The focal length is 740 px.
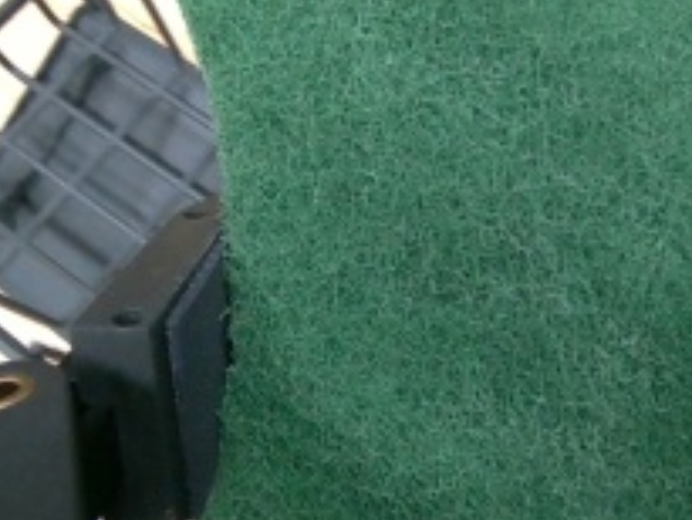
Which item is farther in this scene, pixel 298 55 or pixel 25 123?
pixel 25 123

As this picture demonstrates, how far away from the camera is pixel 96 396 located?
70 mm

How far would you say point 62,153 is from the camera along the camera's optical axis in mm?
247

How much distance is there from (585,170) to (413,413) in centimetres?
2.8

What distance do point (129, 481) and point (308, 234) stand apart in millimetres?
28

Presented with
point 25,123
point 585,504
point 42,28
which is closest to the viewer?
point 585,504

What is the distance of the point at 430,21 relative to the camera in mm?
69

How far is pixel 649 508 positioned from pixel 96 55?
0.224m

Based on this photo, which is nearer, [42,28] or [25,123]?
[25,123]

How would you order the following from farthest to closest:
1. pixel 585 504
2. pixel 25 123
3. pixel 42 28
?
pixel 42 28
pixel 25 123
pixel 585 504

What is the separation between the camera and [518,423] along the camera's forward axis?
0.068 meters

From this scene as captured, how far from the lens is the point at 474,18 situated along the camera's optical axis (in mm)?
69

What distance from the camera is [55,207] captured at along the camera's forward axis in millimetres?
241

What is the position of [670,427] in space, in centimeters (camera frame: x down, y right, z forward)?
(1.6, 3.0, 6.7)

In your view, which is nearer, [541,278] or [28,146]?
[541,278]

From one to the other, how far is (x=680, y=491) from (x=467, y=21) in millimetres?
49

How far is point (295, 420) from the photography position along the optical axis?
2.81 inches

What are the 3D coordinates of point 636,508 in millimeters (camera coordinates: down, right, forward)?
(23, 27, 66)

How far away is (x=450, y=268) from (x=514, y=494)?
22mm

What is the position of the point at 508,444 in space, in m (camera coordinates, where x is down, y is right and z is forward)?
(0.017, 0.015, 0.068)

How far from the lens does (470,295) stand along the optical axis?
0.069 meters

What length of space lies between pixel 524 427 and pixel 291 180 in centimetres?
3.2

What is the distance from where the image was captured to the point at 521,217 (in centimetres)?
6.8
